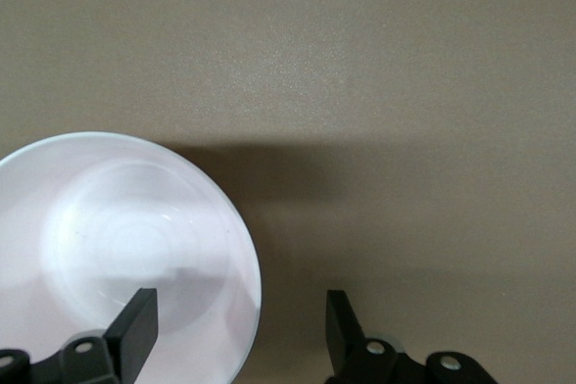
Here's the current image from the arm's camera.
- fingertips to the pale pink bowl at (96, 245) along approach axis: 0.8 inches
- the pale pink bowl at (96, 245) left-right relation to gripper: left
